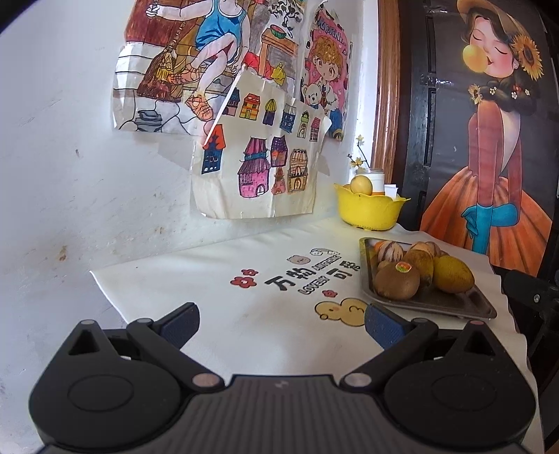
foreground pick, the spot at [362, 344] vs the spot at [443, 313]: spot at [362, 344]
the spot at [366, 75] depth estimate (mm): 708
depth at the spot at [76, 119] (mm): 205
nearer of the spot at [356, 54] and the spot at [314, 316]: spot at [314, 316]
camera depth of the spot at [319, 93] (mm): 569
